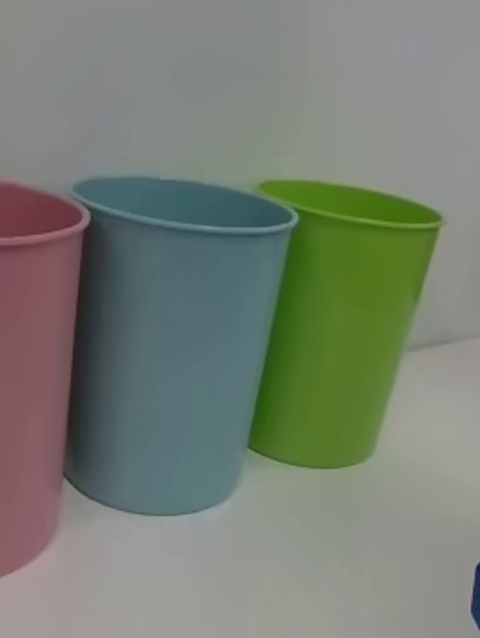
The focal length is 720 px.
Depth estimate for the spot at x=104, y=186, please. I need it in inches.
About 22.5 in.

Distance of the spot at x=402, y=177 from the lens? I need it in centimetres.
Depth: 81.0 cm.

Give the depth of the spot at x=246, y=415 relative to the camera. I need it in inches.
21.7 in or so.

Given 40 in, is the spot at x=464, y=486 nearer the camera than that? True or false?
true

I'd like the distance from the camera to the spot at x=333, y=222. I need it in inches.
Around 22.2 in.

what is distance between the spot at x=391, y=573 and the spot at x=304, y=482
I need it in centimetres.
Estimated: 12.5 cm.

